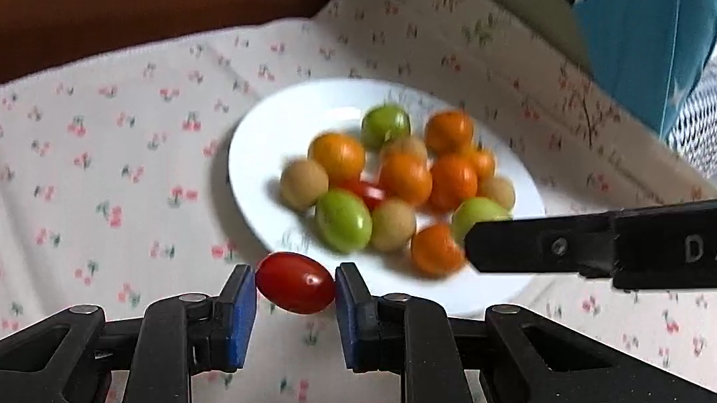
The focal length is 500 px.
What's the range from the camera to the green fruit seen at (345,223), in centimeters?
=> Along the camera's viewing axis, the green fruit seen at (345,223) is 25.0cm out.
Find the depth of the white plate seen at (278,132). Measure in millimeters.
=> The distance from the camera to the white plate seen at (278,132) is 320mm.
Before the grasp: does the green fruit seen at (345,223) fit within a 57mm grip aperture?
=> yes
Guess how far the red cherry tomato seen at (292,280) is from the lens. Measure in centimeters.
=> In this image, the depth of the red cherry tomato seen at (292,280) is roughly 13.9cm.
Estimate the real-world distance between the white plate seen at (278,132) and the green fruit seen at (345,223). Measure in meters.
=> Taking depth into account, the white plate seen at (278,132) and the green fruit seen at (345,223) are 0.093m apart.
